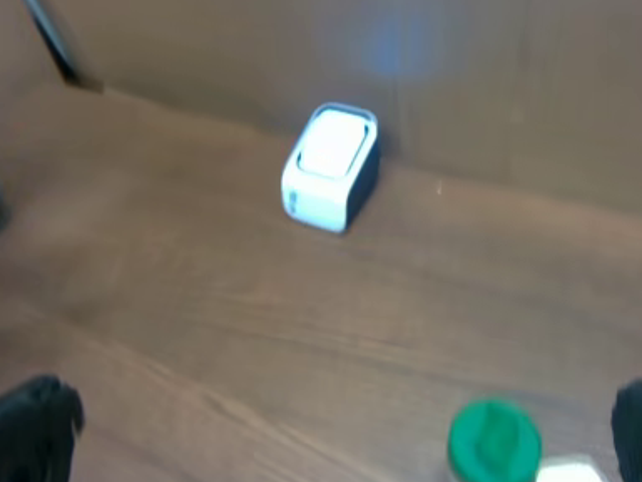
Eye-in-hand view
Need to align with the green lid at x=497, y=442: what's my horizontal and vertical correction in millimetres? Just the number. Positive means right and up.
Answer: [98, -237]
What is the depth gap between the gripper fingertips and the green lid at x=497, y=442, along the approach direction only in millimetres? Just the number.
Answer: 206
